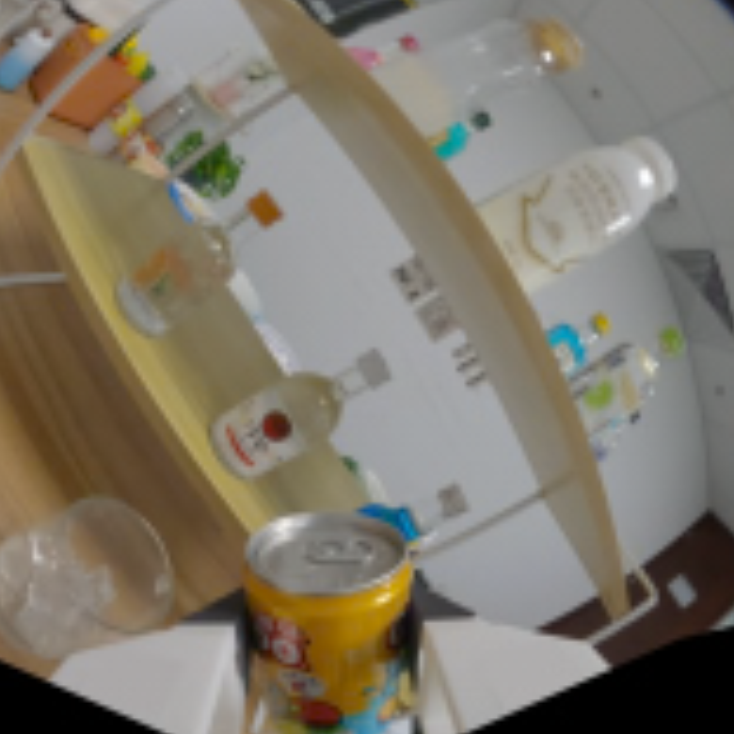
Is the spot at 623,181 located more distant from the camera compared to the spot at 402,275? no
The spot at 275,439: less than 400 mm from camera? yes
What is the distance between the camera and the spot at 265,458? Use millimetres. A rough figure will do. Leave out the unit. 203
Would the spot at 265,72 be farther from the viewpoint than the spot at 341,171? no
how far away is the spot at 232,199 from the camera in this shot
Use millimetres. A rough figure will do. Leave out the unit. 1889
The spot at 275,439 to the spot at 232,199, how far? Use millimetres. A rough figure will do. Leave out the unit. 2010
